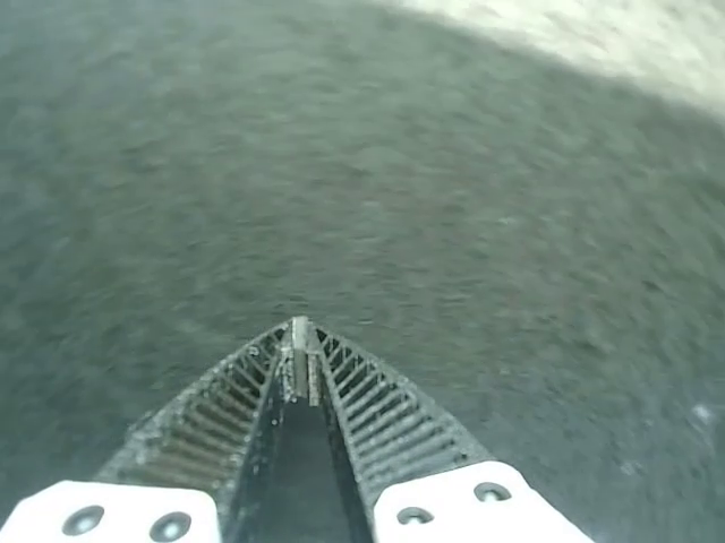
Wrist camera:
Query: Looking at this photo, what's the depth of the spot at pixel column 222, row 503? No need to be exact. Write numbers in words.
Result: seventy-seven millimetres
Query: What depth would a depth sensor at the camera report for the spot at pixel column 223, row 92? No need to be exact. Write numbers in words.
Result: one hundred fifty-one millimetres
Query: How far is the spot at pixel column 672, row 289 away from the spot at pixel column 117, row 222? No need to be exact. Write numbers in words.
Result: one hundred sixty millimetres
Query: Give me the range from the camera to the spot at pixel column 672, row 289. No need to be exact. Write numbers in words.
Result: one hundred forty-seven millimetres
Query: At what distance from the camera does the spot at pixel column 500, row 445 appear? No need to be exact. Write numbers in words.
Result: one hundred forty-five millimetres
